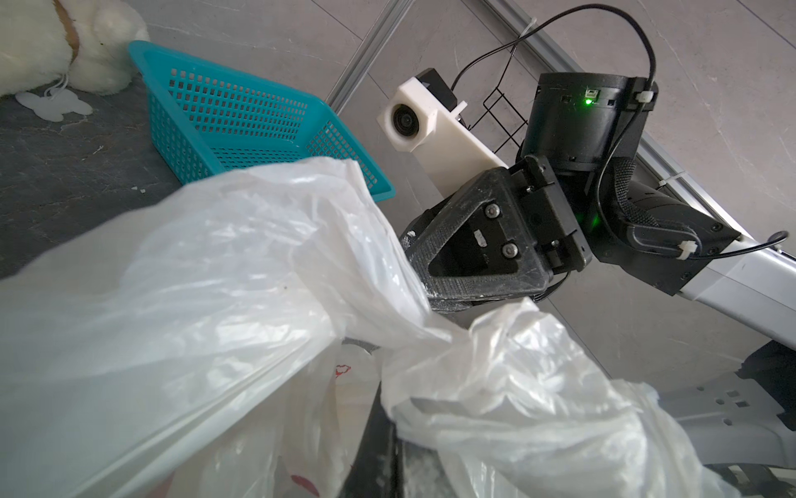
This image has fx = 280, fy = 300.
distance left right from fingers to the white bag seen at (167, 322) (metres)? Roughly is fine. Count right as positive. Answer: -0.04
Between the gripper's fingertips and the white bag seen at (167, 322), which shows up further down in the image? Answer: the gripper's fingertips
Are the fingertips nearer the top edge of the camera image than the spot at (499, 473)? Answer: yes
